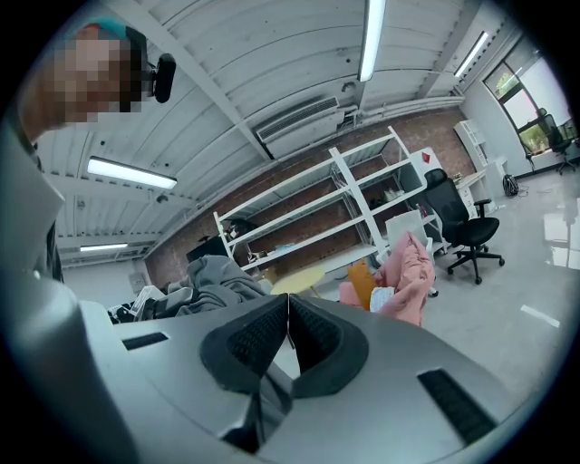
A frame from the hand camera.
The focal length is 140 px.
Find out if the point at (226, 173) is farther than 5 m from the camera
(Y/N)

N.

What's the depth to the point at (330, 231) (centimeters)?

176.1

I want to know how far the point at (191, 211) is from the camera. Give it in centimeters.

292.3

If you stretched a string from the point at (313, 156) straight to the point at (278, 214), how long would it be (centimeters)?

129.4

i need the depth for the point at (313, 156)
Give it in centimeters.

240.1

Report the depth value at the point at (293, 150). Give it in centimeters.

233.9

